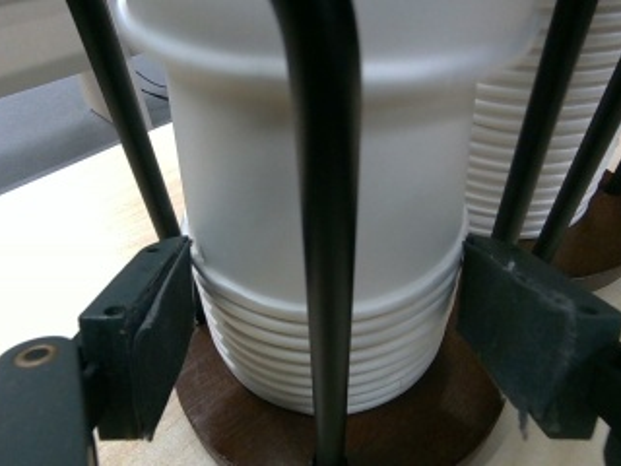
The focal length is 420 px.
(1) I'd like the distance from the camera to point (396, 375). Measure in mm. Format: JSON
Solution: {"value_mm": 108}
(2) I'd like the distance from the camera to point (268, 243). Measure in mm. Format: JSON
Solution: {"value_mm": 68}
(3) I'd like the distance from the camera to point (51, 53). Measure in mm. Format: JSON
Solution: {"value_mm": 1199}
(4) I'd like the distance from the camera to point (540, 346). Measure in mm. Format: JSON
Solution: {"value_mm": 72}
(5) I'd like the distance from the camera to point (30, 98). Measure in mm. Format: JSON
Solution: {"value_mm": 1917}
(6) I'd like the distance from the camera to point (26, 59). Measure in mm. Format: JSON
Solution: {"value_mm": 1159}
